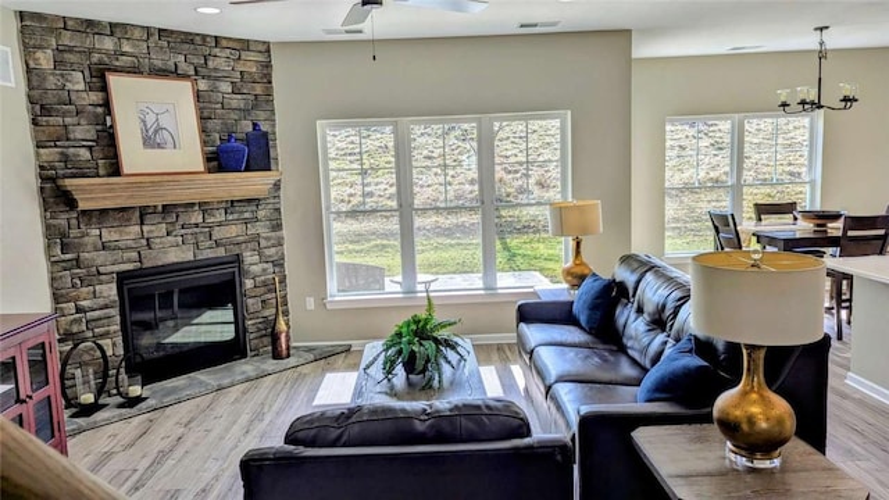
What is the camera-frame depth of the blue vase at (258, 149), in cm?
528.9
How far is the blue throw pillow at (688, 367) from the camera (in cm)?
253.3
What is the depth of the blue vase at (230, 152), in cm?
514.1
